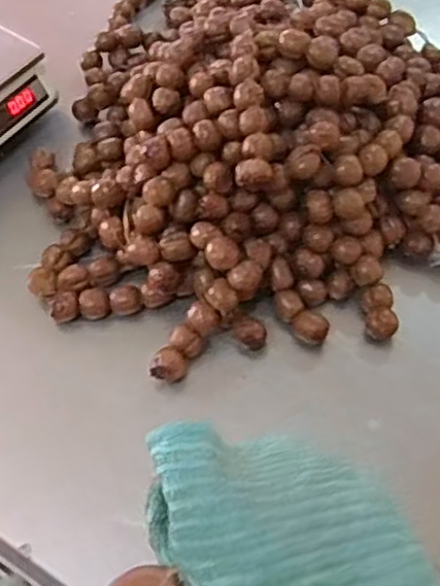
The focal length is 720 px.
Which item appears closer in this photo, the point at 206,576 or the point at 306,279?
the point at 206,576

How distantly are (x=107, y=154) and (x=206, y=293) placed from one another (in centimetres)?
25.4

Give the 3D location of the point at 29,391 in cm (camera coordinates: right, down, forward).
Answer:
(-21.4, 10.7, 83.5)

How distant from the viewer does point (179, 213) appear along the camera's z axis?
2.773 ft

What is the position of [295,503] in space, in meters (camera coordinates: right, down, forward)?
(0.031, 0.084, 0.310)

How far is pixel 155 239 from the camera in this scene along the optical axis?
847 mm

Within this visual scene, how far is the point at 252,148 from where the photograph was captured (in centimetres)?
77.6

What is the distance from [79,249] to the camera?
90.5 cm

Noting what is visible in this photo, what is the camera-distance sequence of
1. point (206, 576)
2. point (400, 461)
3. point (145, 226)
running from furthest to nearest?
1. point (145, 226)
2. point (400, 461)
3. point (206, 576)

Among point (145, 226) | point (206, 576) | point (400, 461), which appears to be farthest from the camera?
point (145, 226)

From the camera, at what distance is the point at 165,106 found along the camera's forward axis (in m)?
0.852

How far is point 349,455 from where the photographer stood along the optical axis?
0.761 m

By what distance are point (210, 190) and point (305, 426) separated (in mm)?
274

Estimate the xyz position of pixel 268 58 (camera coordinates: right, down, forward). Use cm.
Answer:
(5.7, -27.8, 82.5)

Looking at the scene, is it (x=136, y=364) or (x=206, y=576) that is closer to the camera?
(x=206, y=576)

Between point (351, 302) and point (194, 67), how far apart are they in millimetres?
347

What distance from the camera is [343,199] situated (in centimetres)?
79.9

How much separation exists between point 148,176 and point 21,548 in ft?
1.334

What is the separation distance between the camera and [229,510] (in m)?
0.293

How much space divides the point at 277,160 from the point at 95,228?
25.0 cm

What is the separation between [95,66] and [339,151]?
0.474 meters

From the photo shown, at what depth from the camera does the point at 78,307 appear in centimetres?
85.1
